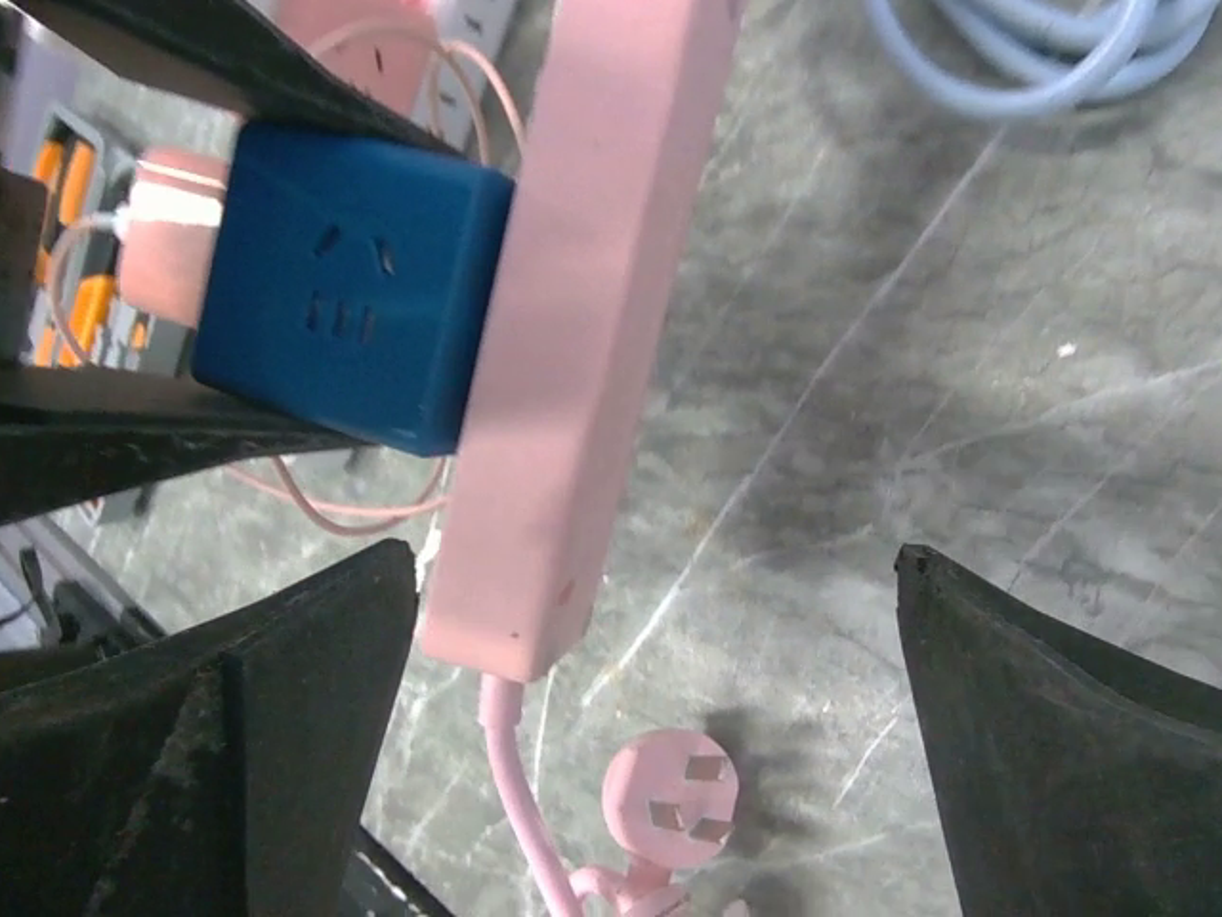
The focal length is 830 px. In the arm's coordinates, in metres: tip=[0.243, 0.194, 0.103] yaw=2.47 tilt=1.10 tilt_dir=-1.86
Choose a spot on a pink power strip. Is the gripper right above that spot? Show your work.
Pink power strip: pixel (638, 56)
Spot straight below the gripper: (873, 553)
Error right in the image ≈ -0.002 m
Error up in the image ≈ 0.096 m
Image right, in the arm's axes = (cos(yaw), sin(yaw)) = (cos(2.47), sin(2.47)) = (-0.783, 0.622)
Image up, in the arm's axes = (-sin(yaw), cos(yaw)) = (-0.622, -0.783)
Move = error right × image right + error up × image up = -0.002 × (-0.783, 0.622) + 0.096 × (-0.622, -0.783) = (-0.058, -0.076) m
New position = tip + move = (0.243, 0.194) + (-0.058, -0.076) = (0.185, 0.118) m
Length of the move = √((-0.058)² + (-0.076)²) = 0.096 m
Lined up (within 0.02 m)? 0.096 ≥ 0.02, so no
